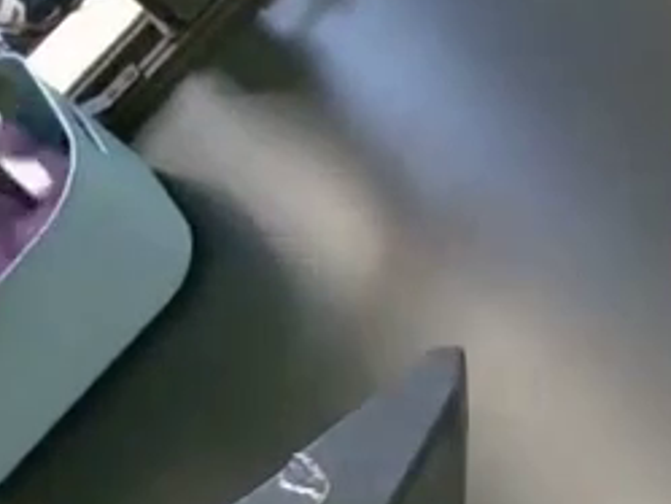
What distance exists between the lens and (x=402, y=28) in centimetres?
61.1

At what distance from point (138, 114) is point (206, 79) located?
0.07 metres

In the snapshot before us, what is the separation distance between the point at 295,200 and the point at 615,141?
225mm

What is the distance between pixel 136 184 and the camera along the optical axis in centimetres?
58.4

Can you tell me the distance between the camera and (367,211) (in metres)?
0.56

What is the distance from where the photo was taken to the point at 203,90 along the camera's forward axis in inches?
28.10

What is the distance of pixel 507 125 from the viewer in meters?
0.52

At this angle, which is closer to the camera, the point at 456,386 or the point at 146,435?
the point at 456,386

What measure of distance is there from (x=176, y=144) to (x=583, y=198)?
1.149ft

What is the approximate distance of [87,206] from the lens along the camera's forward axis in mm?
540

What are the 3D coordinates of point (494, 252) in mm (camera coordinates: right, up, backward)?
(91, 0, -490)

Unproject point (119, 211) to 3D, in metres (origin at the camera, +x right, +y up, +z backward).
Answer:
(-0.123, 0.024, -0.562)

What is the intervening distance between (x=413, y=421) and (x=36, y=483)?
60.9 centimetres

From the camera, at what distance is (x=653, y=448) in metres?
0.39

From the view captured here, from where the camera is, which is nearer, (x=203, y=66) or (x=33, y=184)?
(x=33, y=184)

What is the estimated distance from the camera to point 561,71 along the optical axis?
51.2 centimetres

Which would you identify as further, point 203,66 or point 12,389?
point 203,66
